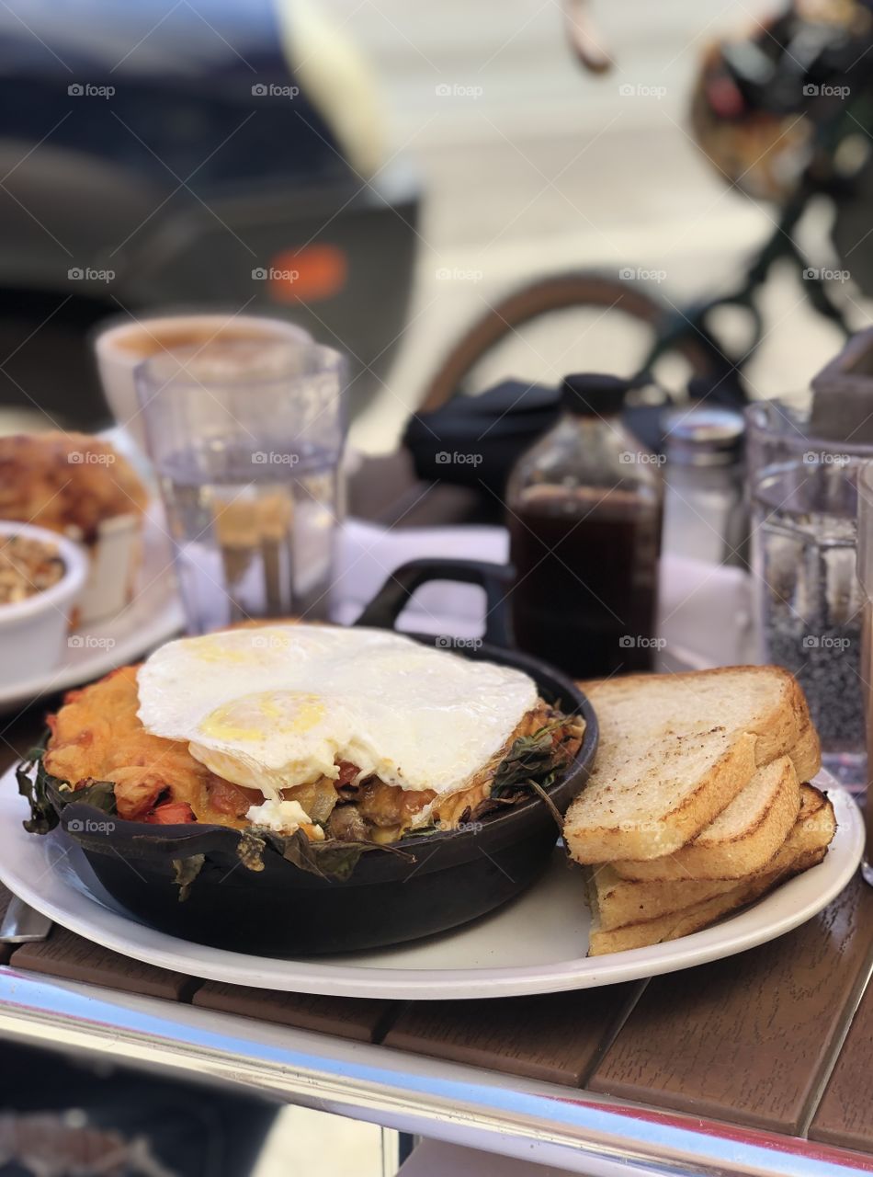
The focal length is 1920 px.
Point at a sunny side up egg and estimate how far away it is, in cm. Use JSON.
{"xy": [332, 706], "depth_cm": 57.8}
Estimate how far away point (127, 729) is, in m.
0.598
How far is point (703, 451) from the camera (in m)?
0.878
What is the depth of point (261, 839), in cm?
53.9
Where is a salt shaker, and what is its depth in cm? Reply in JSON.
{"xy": [704, 485], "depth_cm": 89.3}
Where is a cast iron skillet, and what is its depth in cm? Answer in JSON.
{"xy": [379, 874], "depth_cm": 54.7}
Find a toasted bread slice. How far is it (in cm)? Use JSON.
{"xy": [720, 900], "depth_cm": 57.4}
